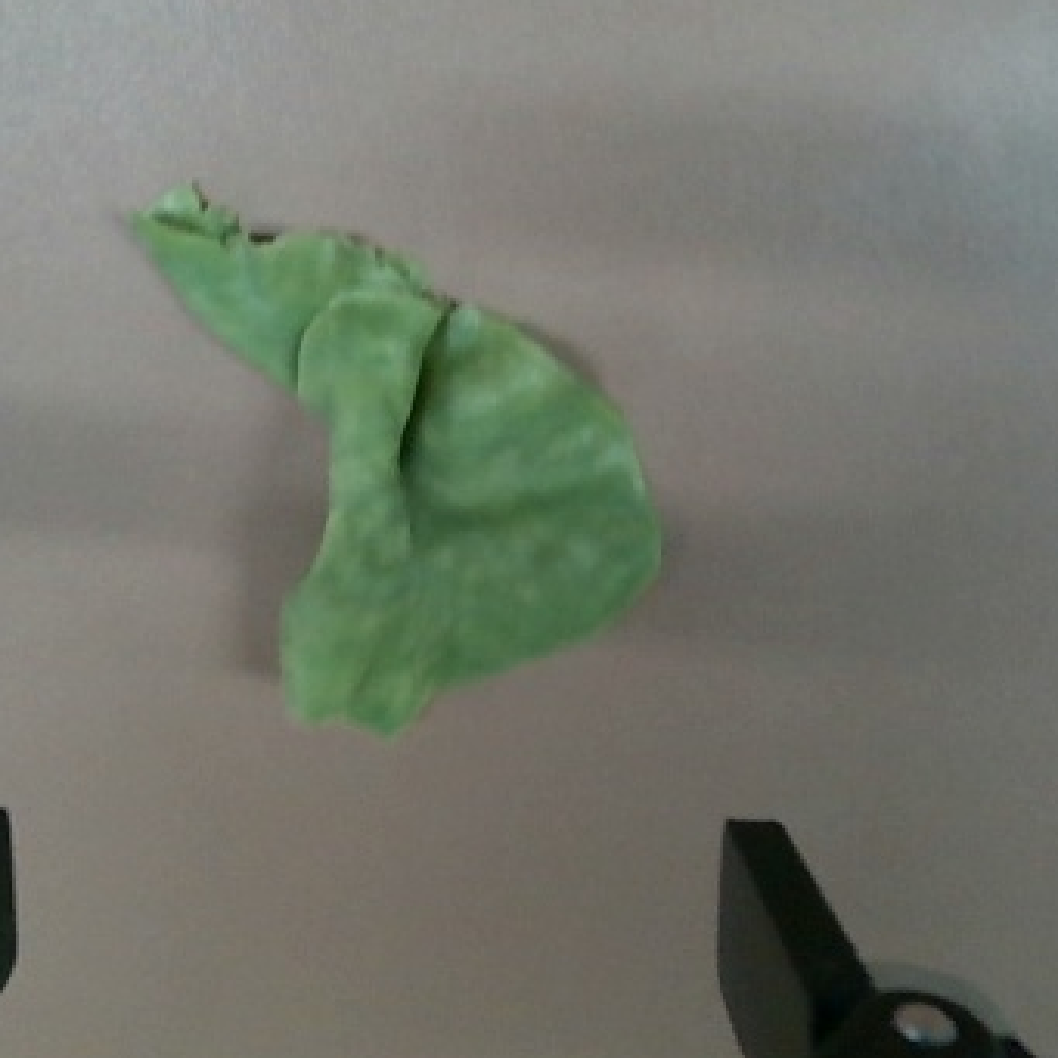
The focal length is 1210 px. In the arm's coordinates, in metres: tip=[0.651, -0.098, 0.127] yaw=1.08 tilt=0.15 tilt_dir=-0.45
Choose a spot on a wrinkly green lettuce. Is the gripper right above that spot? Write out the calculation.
Wrinkly green lettuce: at (491, 532)
Where the gripper would land: (394, 585)
Offset right in the image ≈ 0.022 m
Offset up in the image ≈ 0.010 m
Image right, in the arm's axes = (cos(yaw), sin(yaw)) = (cos(1.08), sin(1.08)) = (0.471, 0.882)
Image up, in the arm's axes = (-sin(yaw), cos(yaw)) = (-0.882, 0.471)
Move = offset right * image right + offset up * image up = 0.022 * (0.471, 0.882) + 0.010 * (-0.882, 0.471) = (0.002, 0.024) m
Target = tip + move = (0.651, -0.098) + (0.002, 0.024) = (0.653, -0.074) m
Length of the move = sqrt(0.002^2 + 0.024^2) = 0.024 m
Lined up (within 0.02 m)? 0.024 >= 0.02, so no
